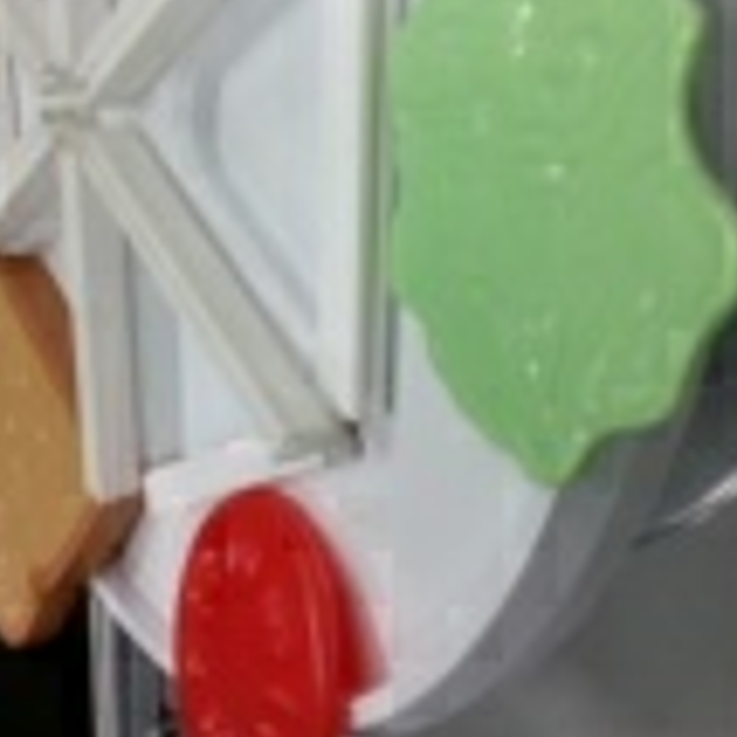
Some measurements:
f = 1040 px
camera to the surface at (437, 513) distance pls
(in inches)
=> It's roughly 6.9 inches from the lens.
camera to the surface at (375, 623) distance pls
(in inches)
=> It's roughly 7.7 inches from the lens.
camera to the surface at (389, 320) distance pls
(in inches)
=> It's roughly 6.9 inches from the lens.
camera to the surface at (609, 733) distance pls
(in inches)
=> It's roughly 10.8 inches from the lens.
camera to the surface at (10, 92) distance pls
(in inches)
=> It's roughly 10.8 inches from the lens.
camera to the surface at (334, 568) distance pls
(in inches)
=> It's roughly 8.0 inches from the lens.
